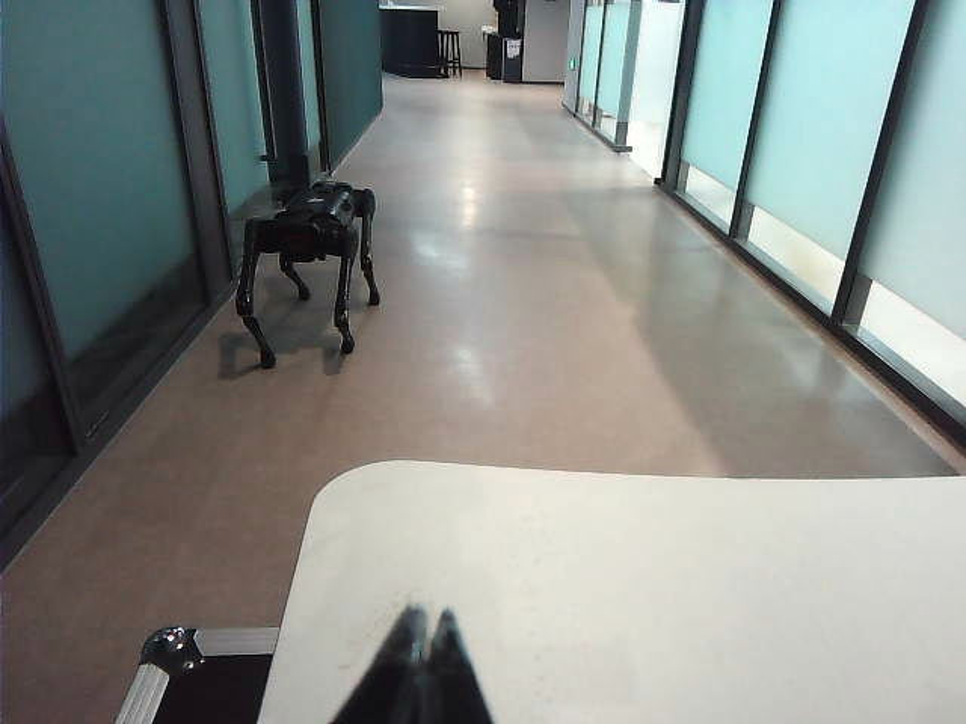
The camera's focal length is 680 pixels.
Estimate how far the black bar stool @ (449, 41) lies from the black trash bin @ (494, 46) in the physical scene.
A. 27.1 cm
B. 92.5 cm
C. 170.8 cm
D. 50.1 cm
D
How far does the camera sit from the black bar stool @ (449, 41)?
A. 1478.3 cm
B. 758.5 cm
B
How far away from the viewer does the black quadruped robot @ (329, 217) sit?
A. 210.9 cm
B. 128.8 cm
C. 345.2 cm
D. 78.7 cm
A
